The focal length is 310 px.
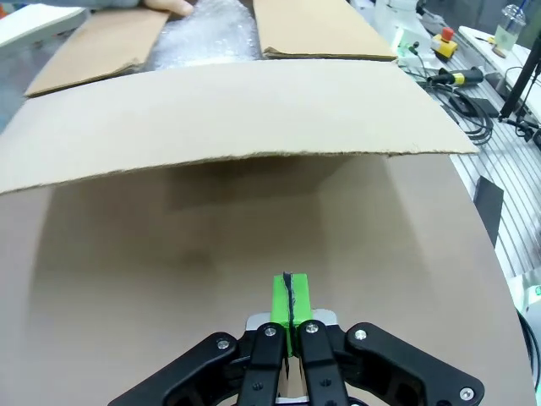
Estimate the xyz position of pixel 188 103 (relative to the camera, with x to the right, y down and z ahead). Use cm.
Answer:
(-5.0, -6.5, 17.9)

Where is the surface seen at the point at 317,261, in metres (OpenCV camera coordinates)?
(0.039, 0.044, 0.246)

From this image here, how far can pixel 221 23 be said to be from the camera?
32.4 centimetres

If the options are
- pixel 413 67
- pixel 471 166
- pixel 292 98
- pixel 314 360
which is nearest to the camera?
pixel 314 360

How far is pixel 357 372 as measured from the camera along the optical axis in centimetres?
9.4

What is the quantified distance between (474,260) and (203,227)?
0.26 m

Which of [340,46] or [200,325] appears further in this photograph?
[340,46]

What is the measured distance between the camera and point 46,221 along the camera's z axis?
0.26 meters

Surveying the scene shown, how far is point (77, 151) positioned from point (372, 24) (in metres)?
0.82

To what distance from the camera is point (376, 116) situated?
0.17 meters

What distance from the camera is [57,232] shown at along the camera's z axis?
0.25 meters

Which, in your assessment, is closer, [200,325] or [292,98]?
[292,98]

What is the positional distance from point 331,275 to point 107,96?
0.729ft

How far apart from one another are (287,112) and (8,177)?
0.591 feet

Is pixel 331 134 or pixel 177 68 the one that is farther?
pixel 177 68

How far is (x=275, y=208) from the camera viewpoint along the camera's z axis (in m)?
0.27

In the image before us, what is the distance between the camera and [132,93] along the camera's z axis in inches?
7.59

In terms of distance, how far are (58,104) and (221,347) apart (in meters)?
0.22

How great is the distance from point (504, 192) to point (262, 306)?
1.815 feet

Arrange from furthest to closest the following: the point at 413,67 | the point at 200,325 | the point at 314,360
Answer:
the point at 413,67 → the point at 200,325 → the point at 314,360

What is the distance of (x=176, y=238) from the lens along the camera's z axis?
0.25m

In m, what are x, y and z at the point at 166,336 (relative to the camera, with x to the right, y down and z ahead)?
(-0.077, 0.096, 0.207)

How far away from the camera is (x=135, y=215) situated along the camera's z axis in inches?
10.43
